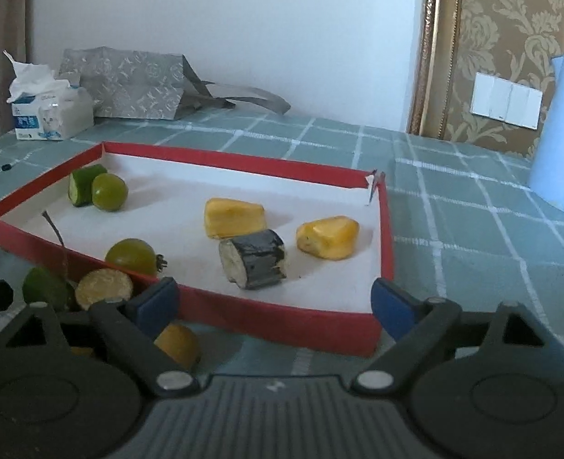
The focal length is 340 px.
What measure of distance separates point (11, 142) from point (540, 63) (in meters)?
1.062

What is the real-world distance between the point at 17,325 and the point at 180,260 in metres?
0.179

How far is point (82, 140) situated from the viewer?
46.5cm

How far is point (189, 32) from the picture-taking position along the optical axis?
747 millimetres

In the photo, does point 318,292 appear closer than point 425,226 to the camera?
Yes

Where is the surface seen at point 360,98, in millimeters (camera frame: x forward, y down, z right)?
(743, -303, 185)

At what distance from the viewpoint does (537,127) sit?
1.898ft

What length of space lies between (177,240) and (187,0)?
749mm

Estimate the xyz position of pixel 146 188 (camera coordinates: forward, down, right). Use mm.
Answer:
(335, -41, -140)

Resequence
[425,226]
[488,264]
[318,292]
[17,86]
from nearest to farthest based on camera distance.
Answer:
[318,292] < [488,264] < [425,226] < [17,86]

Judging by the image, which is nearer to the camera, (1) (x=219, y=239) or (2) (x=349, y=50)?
(1) (x=219, y=239)

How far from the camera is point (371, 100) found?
73.9 centimetres

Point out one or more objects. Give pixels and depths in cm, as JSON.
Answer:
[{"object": "green tomato", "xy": [133, 257], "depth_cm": 19.7}, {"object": "red shallow box", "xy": [211, 311], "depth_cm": 18.2}]

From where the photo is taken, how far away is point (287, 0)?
663 millimetres

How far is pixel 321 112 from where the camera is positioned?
780 millimetres

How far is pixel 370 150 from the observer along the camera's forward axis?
1.621 feet

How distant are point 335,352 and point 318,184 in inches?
7.42

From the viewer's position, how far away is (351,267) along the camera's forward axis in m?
0.251
